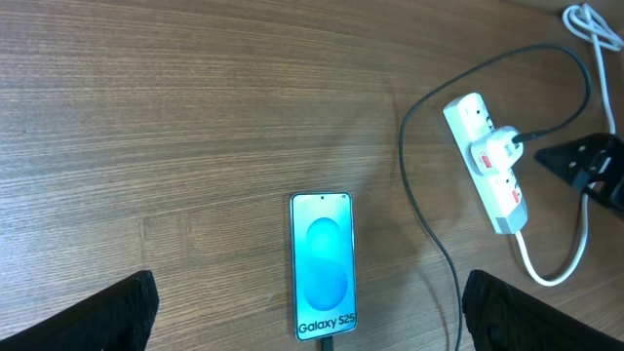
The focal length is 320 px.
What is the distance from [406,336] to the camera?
1.230ft

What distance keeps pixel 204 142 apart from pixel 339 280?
196 mm

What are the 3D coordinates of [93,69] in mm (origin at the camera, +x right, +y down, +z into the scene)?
(-184, -90, 262)

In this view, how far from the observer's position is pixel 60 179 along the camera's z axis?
246 millimetres

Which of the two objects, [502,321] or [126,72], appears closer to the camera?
[502,321]

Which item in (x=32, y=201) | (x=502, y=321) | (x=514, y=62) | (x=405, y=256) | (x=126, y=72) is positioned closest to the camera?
(x=502, y=321)

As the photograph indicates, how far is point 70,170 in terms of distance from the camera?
0.249 m

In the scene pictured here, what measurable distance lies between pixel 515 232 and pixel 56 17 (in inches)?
22.43

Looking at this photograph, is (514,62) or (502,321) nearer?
(502,321)

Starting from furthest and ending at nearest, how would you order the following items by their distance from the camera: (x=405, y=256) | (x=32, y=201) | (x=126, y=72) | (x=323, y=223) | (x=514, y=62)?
(x=514, y=62), (x=405, y=256), (x=323, y=223), (x=126, y=72), (x=32, y=201)

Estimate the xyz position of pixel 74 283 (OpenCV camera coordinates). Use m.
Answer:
(-0.185, 0.083, 0.243)

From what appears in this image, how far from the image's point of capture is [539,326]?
0.217 feet

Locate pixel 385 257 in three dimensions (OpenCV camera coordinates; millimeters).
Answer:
(86, 96, 372)

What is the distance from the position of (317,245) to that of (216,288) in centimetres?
10.5

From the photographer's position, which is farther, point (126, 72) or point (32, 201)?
point (126, 72)

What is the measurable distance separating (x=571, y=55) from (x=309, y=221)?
0.617m

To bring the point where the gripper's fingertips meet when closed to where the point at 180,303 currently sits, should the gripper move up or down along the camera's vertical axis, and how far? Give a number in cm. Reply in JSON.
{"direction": "down", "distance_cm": 7.7}

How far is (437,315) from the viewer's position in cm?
39.9

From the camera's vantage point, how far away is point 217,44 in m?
0.310

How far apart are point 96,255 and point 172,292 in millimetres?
67

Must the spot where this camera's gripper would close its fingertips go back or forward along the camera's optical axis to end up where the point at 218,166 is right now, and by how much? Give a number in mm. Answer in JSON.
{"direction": "forward", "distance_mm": 204}

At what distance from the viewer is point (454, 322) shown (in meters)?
0.411

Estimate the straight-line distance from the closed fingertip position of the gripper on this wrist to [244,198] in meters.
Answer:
0.222

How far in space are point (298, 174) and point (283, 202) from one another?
3.4 cm

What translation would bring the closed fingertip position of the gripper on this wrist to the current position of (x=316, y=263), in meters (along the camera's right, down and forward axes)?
(0.005, 0.056, 0.230)

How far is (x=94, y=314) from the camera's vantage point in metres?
0.067

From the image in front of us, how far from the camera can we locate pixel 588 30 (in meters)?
0.620
